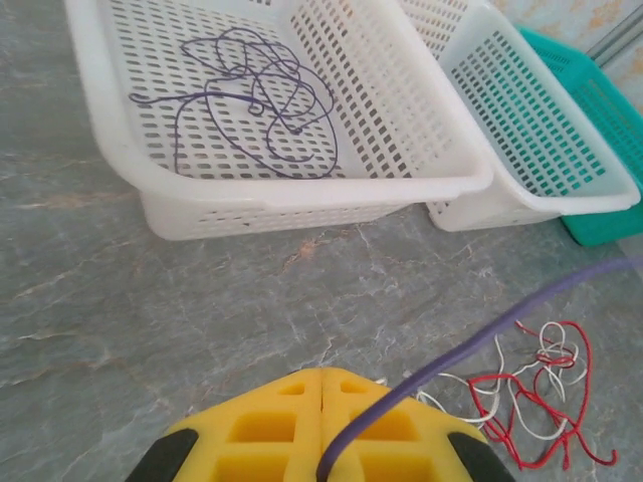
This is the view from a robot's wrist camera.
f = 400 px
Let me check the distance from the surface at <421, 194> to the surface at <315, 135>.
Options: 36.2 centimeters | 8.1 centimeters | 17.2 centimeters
17.2 centimeters
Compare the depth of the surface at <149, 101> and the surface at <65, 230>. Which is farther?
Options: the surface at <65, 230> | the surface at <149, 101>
the surface at <149, 101>
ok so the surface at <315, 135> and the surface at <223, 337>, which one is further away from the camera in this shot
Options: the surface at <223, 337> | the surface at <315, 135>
the surface at <315, 135>
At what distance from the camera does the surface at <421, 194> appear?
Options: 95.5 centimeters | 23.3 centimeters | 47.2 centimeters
23.3 centimeters
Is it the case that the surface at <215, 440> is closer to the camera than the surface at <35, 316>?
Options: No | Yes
Yes
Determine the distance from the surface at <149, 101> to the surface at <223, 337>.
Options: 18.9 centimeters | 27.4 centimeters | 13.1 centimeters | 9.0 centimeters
18.9 centimeters
